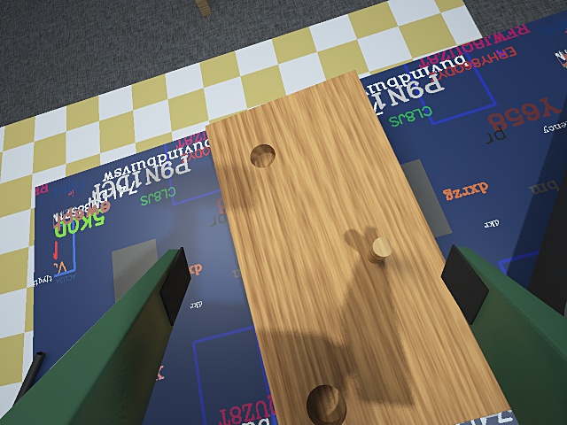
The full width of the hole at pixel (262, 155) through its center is 18 millimeters.
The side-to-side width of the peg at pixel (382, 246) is 9 millimeters.
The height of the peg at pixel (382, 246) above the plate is 33 millimeters.
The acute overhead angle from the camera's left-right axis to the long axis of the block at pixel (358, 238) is 73 deg.
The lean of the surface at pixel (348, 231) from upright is 90 deg.
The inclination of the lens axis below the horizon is 71 deg.
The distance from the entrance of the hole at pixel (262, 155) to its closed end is 13 millimeters.
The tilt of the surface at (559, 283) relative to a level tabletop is 90 deg.
